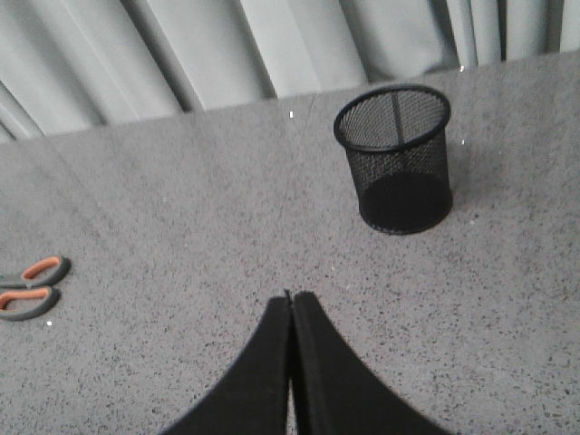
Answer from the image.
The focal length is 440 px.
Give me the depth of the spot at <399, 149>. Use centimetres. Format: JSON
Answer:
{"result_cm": 31.3}
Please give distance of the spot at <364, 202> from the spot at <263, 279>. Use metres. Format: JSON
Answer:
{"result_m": 0.111}
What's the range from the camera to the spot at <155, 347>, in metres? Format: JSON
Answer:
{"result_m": 0.367}
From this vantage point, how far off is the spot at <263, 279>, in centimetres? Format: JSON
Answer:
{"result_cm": 38.8}
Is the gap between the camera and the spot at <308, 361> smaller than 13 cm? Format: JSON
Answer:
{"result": true}
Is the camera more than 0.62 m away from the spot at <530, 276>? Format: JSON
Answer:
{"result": false}
